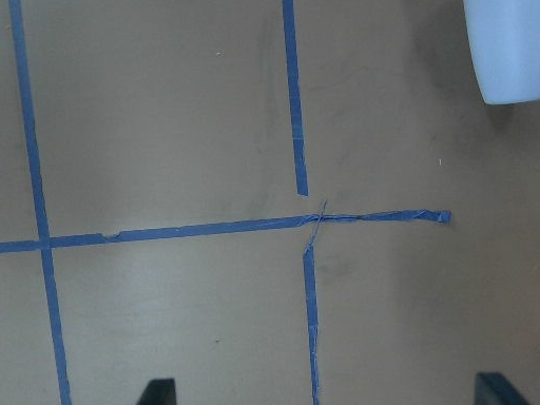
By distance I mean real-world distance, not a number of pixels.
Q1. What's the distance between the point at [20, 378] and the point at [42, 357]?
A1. From the point at [20, 378] to the point at [42, 357] it is 3.1 centimetres.

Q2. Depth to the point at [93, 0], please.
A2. Seen from the camera, the point at [93, 0] lies at a depth of 44.3 centimetres.

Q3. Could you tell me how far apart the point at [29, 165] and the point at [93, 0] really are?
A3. The segment joining the point at [29, 165] and the point at [93, 0] has a length of 16.0 centimetres.

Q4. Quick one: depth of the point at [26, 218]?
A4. The picture puts the point at [26, 218] at a depth of 46.2 centimetres.

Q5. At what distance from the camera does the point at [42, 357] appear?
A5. The estimated depth of the point at [42, 357] from the camera is 47.4 centimetres.

